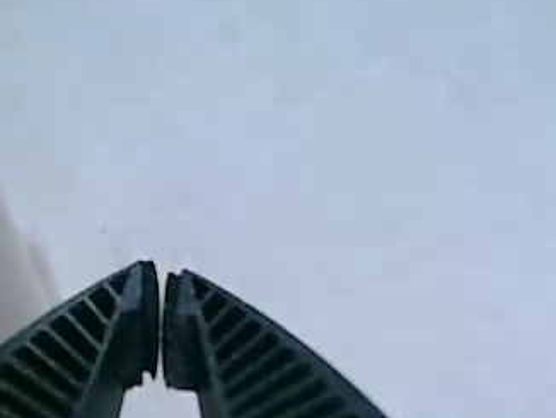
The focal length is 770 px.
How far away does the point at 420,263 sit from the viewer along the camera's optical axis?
0.299 metres

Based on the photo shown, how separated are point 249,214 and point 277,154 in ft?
0.098

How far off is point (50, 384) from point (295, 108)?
241 millimetres

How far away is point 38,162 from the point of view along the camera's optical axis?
0.308 meters

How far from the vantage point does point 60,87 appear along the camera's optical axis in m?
0.327

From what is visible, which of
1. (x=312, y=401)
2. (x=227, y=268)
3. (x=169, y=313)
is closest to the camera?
(x=312, y=401)

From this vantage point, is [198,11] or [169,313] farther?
[198,11]

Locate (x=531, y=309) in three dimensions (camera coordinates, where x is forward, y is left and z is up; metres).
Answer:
(0.294, -0.090, -0.036)

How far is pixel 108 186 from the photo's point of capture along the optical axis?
1.001 ft

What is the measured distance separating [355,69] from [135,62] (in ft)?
0.316

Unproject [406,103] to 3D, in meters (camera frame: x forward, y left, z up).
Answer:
(0.334, -0.054, 0.045)

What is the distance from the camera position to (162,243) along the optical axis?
0.967 feet

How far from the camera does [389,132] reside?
327 mm

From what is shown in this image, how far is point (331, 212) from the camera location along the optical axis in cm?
30.7

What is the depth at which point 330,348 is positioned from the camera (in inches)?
11.04

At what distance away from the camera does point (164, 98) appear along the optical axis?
0.328 m

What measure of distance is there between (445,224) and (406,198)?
0.017 m

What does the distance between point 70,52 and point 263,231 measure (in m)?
0.123

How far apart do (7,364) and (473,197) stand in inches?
9.49

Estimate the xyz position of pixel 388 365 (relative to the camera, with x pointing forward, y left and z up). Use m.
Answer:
(0.279, -0.038, -0.054)

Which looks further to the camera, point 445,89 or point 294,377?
point 445,89

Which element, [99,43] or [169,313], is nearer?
[169,313]

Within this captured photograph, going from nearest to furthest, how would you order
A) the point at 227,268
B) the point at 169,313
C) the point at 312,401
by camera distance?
the point at 312,401
the point at 169,313
the point at 227,268
